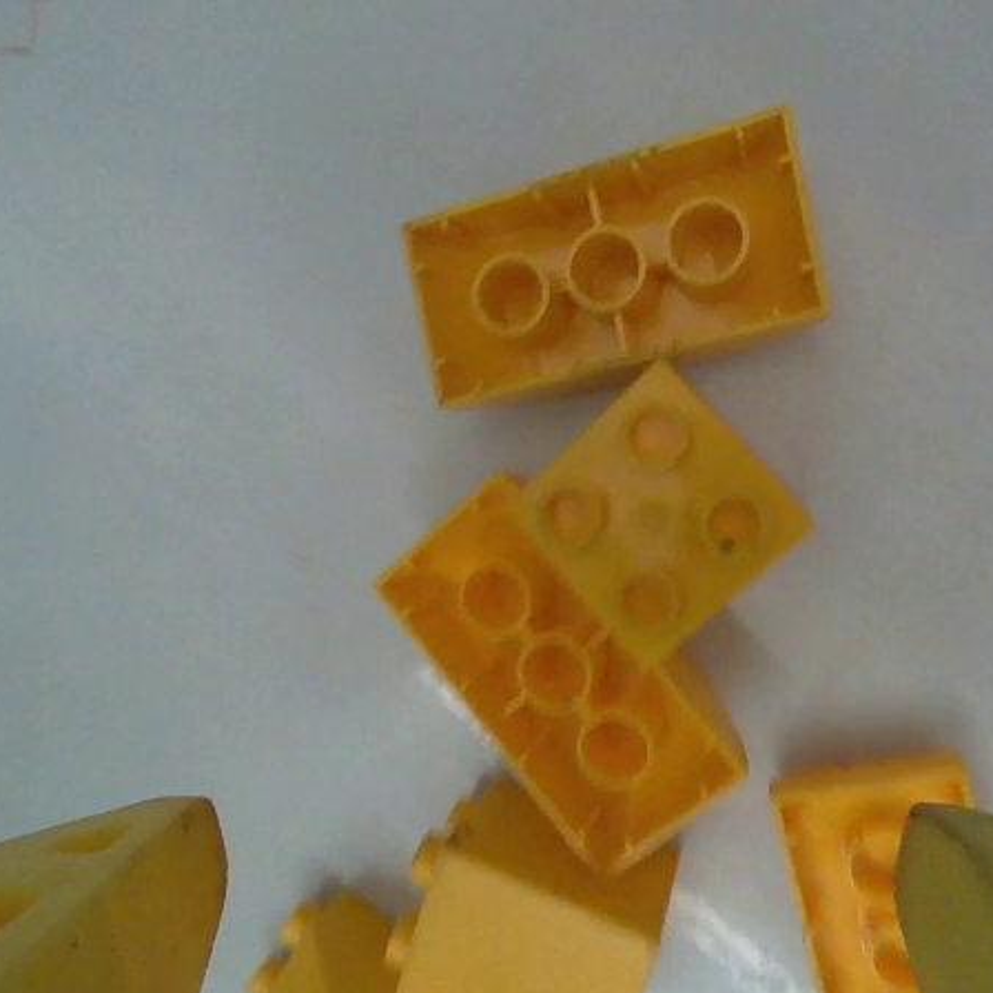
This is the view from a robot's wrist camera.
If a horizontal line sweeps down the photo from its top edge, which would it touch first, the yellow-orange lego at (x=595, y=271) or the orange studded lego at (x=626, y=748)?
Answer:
the yellow-orange lego
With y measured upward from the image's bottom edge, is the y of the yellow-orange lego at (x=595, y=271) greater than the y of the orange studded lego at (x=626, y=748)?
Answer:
yes
